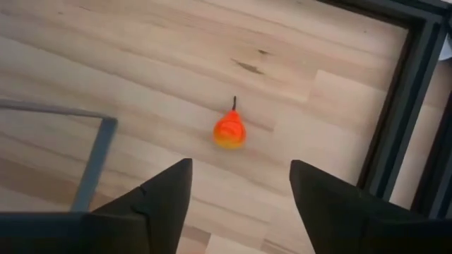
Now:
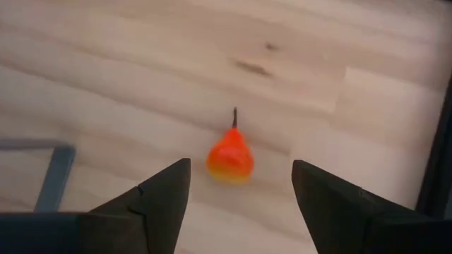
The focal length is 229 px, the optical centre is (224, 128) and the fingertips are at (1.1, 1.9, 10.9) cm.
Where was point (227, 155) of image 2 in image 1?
[227, 128]
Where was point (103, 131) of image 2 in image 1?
[138, 109]
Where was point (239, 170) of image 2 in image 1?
[235, 138]
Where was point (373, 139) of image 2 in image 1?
[334, 123]
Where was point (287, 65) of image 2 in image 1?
[274, 67]
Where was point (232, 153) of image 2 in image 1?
[231, 127]
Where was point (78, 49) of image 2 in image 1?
[119, 47]
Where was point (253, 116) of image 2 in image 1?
[248, 102]
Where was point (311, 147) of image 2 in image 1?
[289, 127]
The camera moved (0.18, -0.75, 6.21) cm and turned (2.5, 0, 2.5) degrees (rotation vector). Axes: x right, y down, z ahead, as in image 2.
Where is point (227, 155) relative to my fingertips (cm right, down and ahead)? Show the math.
In image 1: (227, 128)
Lens distortion: small
With the camera's turn undone = (227, 128) rotated by (-2.5, 0, -2.5) degrees = (227, 138)
Parallax in y = 138 - 155 = -17 px
Pixels from centre = 138 - 128 = 10 px
Depth = (focal length * move down - pixels from centre * move ahead) / parallax = (229 * (-0.75) - 10 * 6.21) / (-17) = (-171.75 - 62.1) / (-17) = -233.85 / (-17) = 13.8 cm
Right of the camera = (x - centre x) * depth / focal length = (227 - 224) * 13.8 / 229 = 0.2 cm
Down from the camera = (y - centre y) * depth / focal length = (155 - 128) * 13.8 / 229 = 1.6 cm
Offset = (right, down, depth) - fingertips = (0.2, 1.6, 13.8) - (1.1, 1.9, 10.9) = (-0.9, -0.3, 2.9) cm
Between the fingers? no
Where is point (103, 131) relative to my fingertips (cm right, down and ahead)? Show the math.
In image 1: (138, 109)
Lens distortion: small
With the camera's turn undone = (138, 109) rotated by (-2.5, 0, -2.5) degrees = (138, 123)
Parallax in x = 138 - 103 = 35 px
Pixels from centre = 138 - 224 = -86 px
Depth = (focal length * move right - pixels from centre * move ahead) / parallax = (229 * 0.18 - (-86) * 6.21) / 35 = (41.22 - (-534.06)) / 35 = 575.28 / 35 = 16.4 cm
Right of the camera = (x - centre x) * depth / focal length = (103 - 224) * 16.4 / 229 = -8.7 cm
Down from the camera = (y - centre y) * depth / focal length = (131 - 128) * 16.4 / 229 = 0.2 cm
Offset = (right, down, depth) - fingertips = (-8.7, 0.2, 16.4) - (1.1, 1.9, 10.9) = (-9.8, -1.7, 5.5) cm
Between the fingers? no
